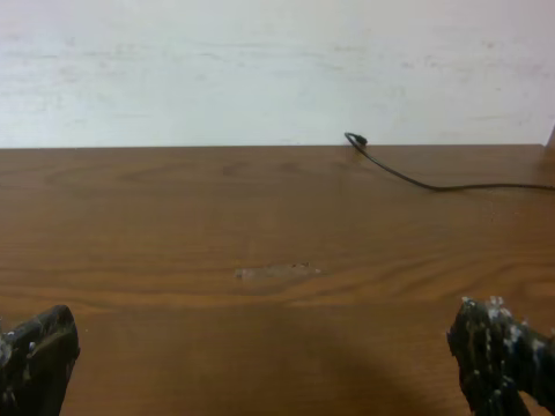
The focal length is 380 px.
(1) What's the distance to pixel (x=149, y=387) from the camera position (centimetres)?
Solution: ~25.6 cm
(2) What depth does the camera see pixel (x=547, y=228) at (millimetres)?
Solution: ~452 mm
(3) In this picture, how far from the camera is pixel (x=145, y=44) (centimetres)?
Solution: ~51.7 cm
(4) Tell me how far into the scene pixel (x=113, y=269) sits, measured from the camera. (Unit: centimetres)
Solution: ~35.2 cm
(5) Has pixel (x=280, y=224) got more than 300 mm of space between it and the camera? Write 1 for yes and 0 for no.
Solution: 1
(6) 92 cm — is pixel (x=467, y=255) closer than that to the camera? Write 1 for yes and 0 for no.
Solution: 1
